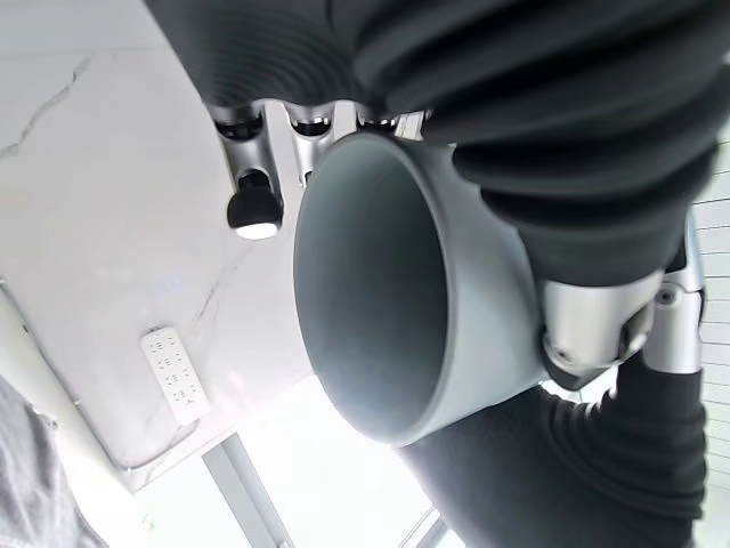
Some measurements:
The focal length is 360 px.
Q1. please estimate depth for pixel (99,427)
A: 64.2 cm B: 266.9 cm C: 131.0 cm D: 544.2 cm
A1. A

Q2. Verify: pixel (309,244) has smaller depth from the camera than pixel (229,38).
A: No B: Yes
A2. A

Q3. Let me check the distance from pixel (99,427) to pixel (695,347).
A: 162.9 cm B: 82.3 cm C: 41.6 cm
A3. B

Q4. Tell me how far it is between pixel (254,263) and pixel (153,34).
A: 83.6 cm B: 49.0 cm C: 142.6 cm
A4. B

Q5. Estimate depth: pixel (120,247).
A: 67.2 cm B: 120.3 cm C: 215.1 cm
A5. A

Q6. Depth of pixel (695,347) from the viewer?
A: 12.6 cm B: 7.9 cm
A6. A

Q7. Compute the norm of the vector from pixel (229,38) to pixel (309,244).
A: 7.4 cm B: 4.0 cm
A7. A

